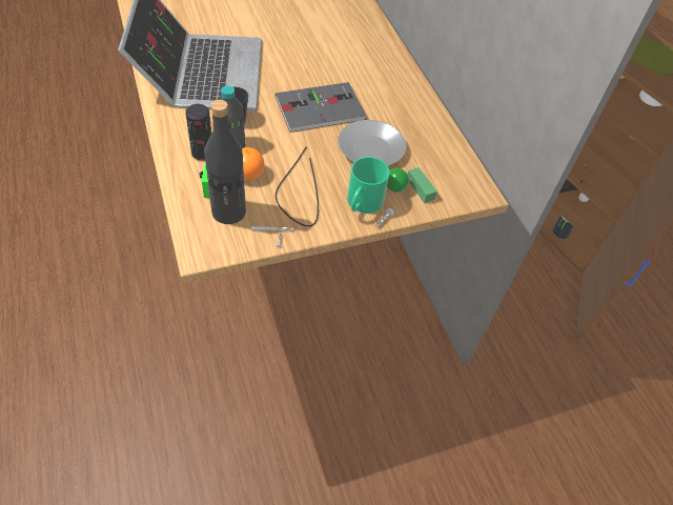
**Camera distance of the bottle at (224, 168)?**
It's about 1.24 m away.

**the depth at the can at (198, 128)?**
Depth: 1.40 m.

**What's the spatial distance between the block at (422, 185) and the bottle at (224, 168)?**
I get 0.47 m.

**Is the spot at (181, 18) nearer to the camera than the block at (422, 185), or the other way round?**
The block at (422, 185) is closer to the camera.

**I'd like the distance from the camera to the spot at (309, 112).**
Approximately 1.60 m.

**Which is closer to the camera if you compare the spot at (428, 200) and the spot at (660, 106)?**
The spot at (428, 200) sits closer.

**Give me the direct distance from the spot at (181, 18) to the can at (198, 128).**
My estimate is 0.61 m.

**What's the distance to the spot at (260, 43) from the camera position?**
It's roughly 1.77 m from the lens.

